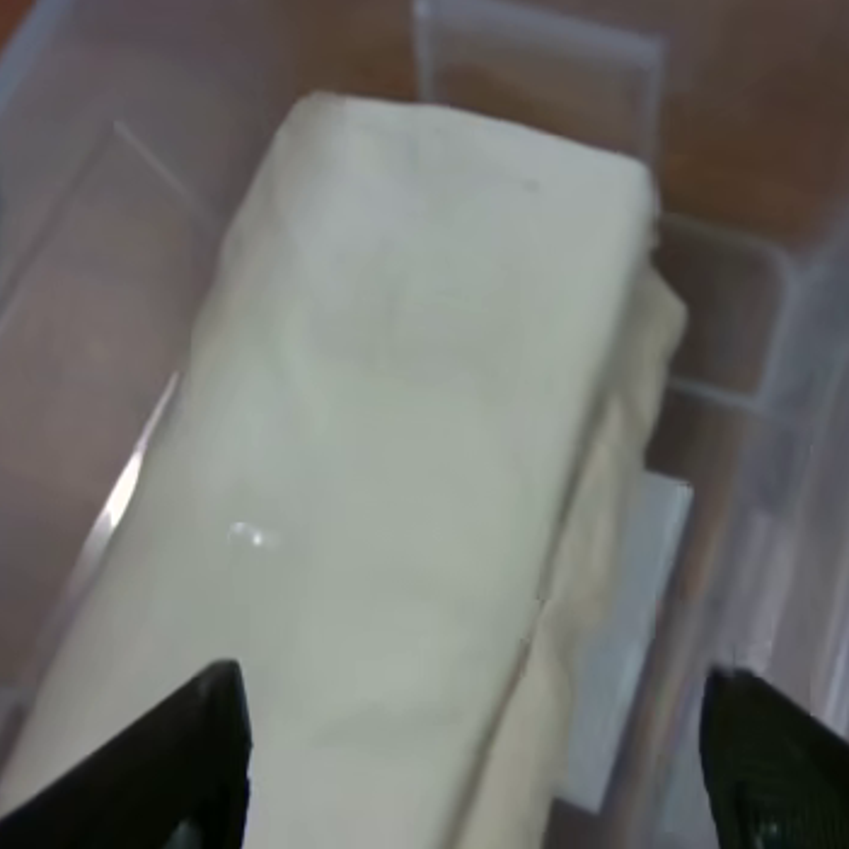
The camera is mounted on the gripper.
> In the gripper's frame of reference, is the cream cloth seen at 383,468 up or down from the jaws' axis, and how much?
Down 5.1 centimeters
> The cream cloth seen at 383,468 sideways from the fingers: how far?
Left 3.7 centimeters
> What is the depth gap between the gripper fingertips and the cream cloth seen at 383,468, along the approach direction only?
15.2 centimeters
